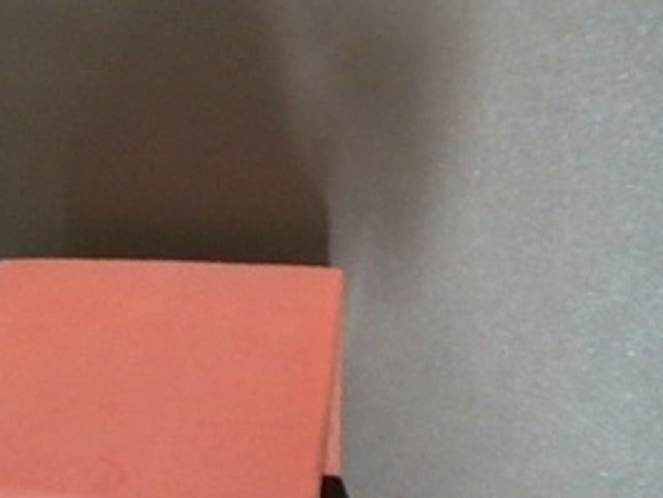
Operator: The spot at <471, 43> from the orange block near <131, 451>, distance?
(a) 33.3 centimeters
(b) 8.4 centimeters
(c) 4.2 centimeters
(d) 16.7 centimeters
Robot: b
Operator: The spot at <629, 329> from the spot at <491, 329>, distance?
(a) 2.3 centimeters
(b) 1.2 centimeters
(c) 4.6 centimeters
Robot: a
Operator: The spot at <83, 11> from the spot at <131, 251>, distance?
(a) 1.6 centimeters
(b) 3.2 centimeters
(c) 4.6 centimeters
(d) 2.3 centimeters
Robot: c
Operator: The spot at <601, 213> from the spot at <278, 3>, distance?
(a) 6.5 centimeters
(b) 2.9 centimeters
(c) 4.3 centimeters
Robot: a
Operator: The orange block near <131, 451> closer than 20 centimeters to the lens?
(a) Yes
(b) No
Robot: a
Operator: Is the spot at <629, 329> nearer than 25 centimeters to the camera or not?
(a) No
(b) Yes
Robot: b
